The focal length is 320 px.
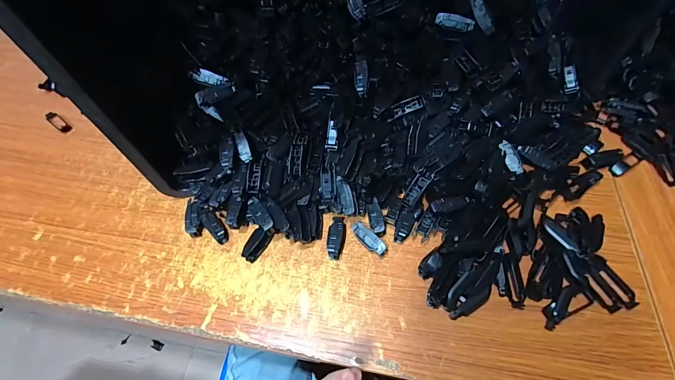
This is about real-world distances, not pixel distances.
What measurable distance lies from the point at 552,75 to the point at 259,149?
398 mm

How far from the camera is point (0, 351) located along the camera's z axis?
874mm

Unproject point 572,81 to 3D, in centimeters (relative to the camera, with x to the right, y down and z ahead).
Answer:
(31.0, -14.3, 42.2)

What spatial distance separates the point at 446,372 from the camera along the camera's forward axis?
0.306 m

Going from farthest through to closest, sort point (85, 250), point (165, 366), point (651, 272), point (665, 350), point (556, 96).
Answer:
point (165, 366), point (556, 96), point (85, 250), point (651, 272), point (665, 350)

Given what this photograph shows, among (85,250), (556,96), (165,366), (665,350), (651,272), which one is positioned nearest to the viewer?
(665,350)

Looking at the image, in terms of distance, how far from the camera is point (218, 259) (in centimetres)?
37.9

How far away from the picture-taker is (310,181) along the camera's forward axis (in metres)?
0.386

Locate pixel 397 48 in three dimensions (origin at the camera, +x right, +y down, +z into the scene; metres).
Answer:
(0.077, -0.182, 0.412)

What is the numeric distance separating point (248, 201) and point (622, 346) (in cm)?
41.3

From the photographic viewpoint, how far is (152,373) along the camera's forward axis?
2.779 ft

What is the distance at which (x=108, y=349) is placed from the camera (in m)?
0.871

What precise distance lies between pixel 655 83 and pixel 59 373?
4.548 feet

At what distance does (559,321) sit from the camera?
1.032 feet

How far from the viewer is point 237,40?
1.269 feet

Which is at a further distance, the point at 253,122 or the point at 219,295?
the point at 253,122

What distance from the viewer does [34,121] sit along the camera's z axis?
51.2 centimetres

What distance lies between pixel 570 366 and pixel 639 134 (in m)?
0.337

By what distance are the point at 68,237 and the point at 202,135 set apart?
21.5cm

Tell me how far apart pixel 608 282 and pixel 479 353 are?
6.29 inches

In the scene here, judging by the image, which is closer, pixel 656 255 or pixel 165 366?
pixel 656 255

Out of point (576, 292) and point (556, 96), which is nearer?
point (576, 292)

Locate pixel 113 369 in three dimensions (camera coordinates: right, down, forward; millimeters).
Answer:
(-595, 476, 849)
